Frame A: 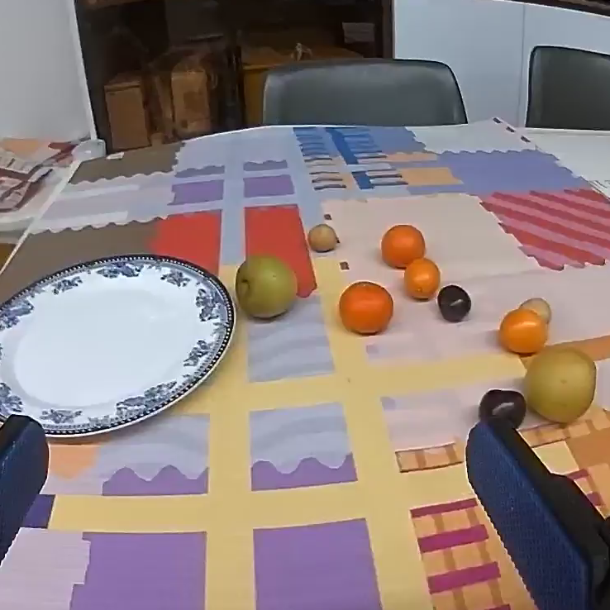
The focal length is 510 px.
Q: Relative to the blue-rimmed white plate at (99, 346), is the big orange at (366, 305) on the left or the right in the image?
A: Right
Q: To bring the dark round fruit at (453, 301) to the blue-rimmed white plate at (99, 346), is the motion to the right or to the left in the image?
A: Left
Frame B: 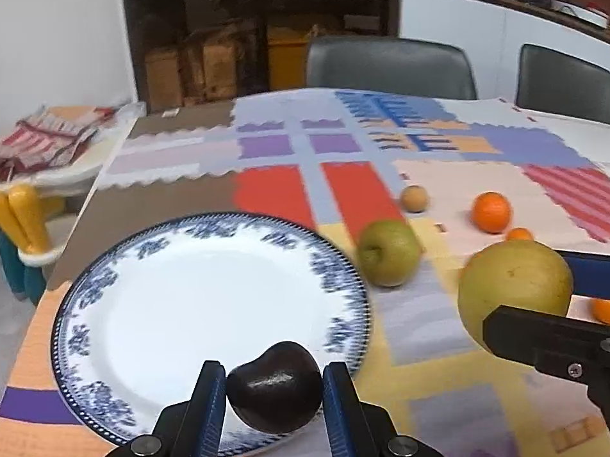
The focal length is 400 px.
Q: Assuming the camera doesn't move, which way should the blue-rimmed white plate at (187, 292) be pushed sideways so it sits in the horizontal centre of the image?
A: Right
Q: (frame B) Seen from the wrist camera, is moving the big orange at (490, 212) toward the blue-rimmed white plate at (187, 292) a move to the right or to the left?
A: Left
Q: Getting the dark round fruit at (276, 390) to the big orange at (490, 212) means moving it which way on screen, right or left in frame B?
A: Right
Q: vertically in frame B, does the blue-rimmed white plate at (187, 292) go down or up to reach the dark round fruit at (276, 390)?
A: Down
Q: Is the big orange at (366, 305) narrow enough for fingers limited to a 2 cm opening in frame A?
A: No
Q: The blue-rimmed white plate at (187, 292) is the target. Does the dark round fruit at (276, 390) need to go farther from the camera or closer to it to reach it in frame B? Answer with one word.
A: Farther
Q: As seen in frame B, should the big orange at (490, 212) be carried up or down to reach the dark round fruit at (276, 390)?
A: Down
